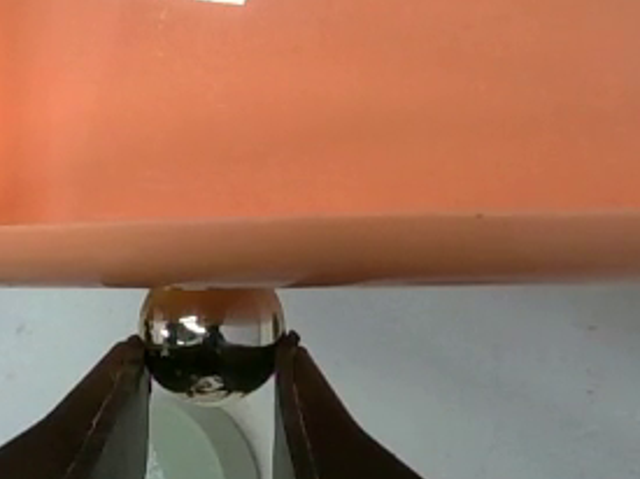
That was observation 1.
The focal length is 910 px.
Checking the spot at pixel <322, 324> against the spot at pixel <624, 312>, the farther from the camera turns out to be the spot at pixel <322, 324>.
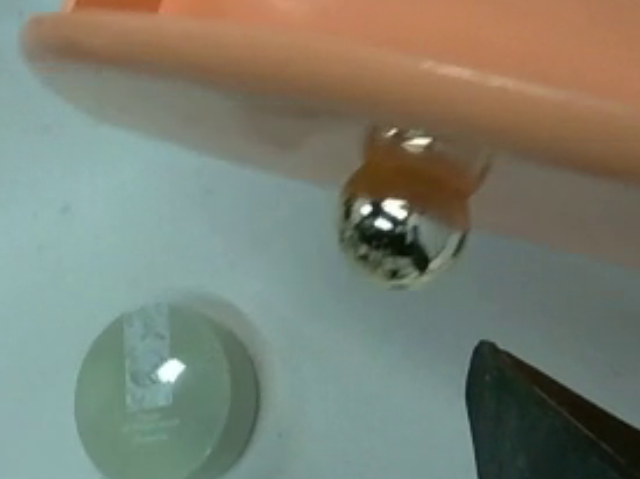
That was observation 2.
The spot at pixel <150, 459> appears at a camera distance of 35.8 centimetres.
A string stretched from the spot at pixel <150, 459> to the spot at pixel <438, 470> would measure 11.3 centimetres.
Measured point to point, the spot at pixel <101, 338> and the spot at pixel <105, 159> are 10.3 centimetres apart.
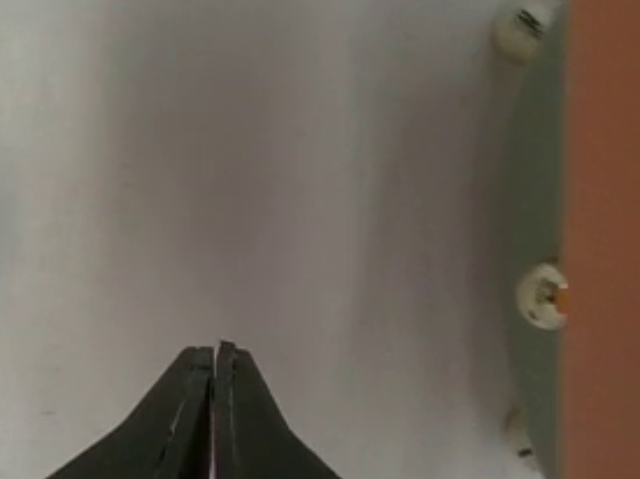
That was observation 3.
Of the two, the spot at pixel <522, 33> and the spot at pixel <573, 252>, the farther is the spot at pixel <522, 33>.
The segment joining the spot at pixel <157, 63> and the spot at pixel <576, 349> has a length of 16.9 centimetres.
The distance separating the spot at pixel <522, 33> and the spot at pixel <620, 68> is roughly 19.1 centimetres.
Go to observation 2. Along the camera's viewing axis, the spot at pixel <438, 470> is 34.2 centimetres out.
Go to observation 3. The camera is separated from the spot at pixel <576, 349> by 14.8 centimetres.
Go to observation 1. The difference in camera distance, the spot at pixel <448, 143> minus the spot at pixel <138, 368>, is 2.6 centimetres.
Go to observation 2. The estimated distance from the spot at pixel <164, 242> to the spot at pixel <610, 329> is 19.8 centimetres.
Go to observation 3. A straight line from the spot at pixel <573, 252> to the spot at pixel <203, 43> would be 16.4 centimetres long.
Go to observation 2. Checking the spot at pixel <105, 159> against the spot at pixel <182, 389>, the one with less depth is the spot at pixel <182, 389>.
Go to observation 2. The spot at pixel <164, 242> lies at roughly 41.8 centimetres from the camera.
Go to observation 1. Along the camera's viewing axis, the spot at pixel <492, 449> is 32.1 centimetres out.
